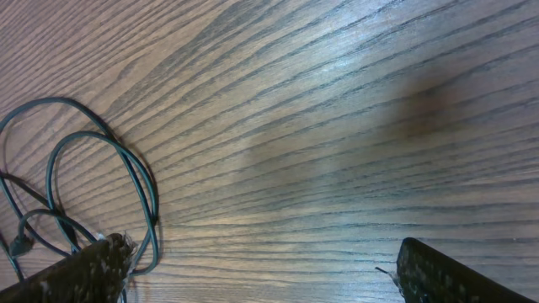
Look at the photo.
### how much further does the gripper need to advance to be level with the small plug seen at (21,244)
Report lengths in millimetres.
158 mm

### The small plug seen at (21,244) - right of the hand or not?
No

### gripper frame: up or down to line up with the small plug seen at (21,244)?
Down

